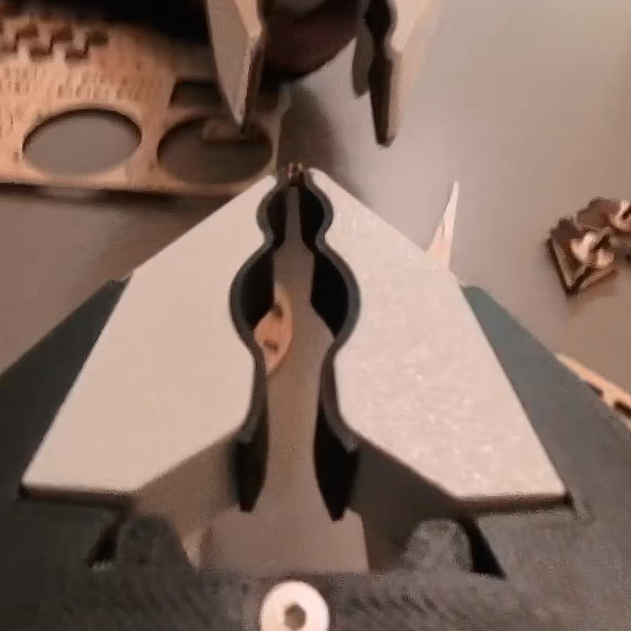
What depth does the camera see pixel (572, 420) at?
A. 7.7 cm
B. 4.0 cm
C. 14.8 cm
D. 28.5 cm
A.
Depth-wise, pixel (66, 450) or pixel (413, 45): which comes first?
A. pixel (413, 45)
B. pixel (66, 450)
B.
Given 30 cm, is pixel (219, 231) nearer the camera than that?
A. No
B. Yes
B.
Which of these two is further from the camera: pixel (146, 392), pixel (550, 252)?
A. pixel (550, 252)
B. pixel (146, 392)
A.
What's the range from the camera to pixel (594, 395)?
A. 2.4 cm
B. 14.6 cm
C. 8.0 cm
D. 4.3 cm
C.
